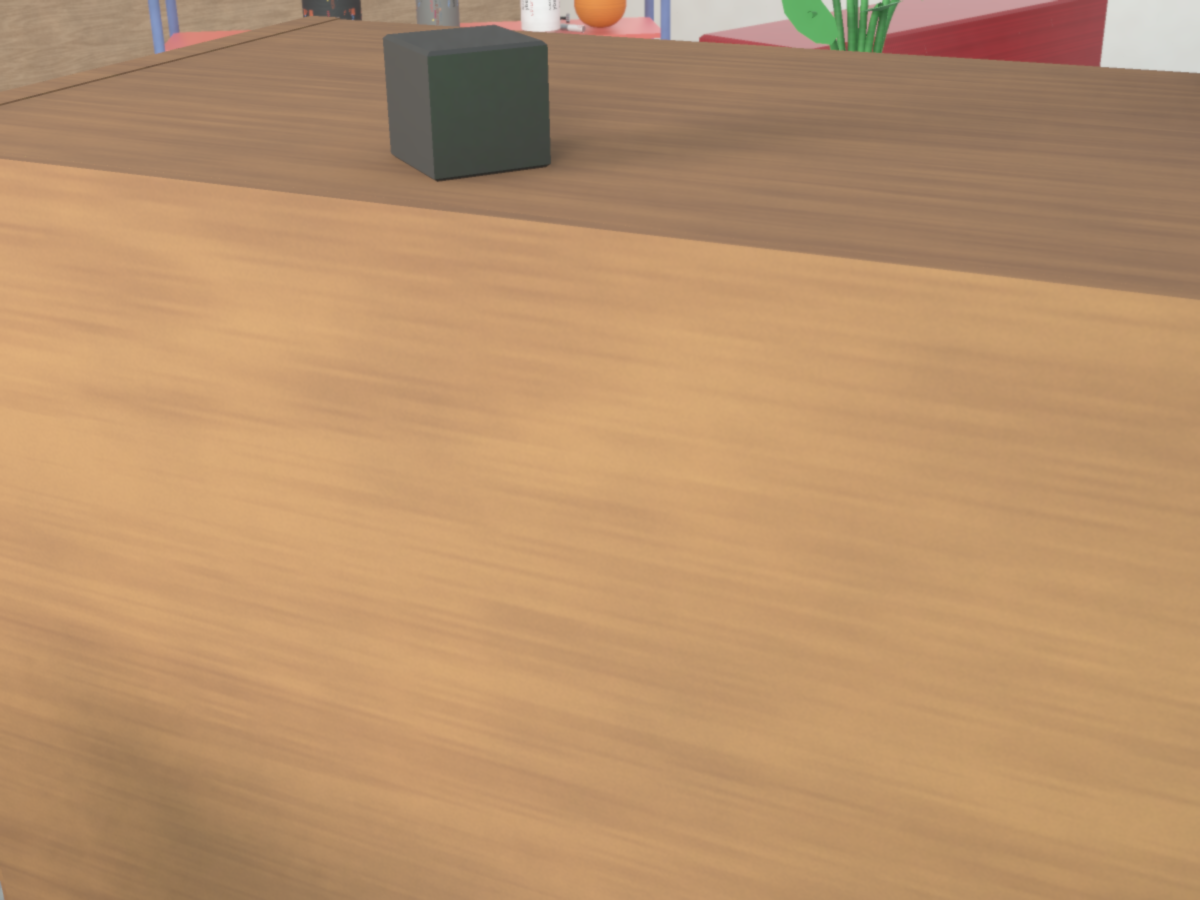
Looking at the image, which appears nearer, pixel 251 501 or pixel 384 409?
pixel 384 409

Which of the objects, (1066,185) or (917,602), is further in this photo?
(1066,185)

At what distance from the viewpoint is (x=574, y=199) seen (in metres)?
0.301

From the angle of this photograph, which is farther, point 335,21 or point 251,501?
point 335,21

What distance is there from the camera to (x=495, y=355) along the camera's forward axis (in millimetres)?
303

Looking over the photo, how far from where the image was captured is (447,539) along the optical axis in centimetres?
32.6

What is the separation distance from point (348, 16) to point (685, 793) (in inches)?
85.22

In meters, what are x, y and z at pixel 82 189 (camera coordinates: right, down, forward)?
(-0.113, -0.057, 0.333)

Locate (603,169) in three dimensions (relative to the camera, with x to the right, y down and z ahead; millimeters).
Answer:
(1, -60, 323)

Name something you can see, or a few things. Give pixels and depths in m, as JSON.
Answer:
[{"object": "block", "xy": [468, 101], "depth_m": 0.311}]

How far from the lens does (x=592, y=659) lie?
1.056 feet

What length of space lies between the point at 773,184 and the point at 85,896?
0.287 metres

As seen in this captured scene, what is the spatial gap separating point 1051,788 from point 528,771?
0.380 feet

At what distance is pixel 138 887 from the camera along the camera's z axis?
0.423 m

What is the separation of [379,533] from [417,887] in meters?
0.097

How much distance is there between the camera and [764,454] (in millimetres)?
285

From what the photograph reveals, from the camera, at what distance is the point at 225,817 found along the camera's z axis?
395mm

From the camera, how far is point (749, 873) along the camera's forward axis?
32.6cm
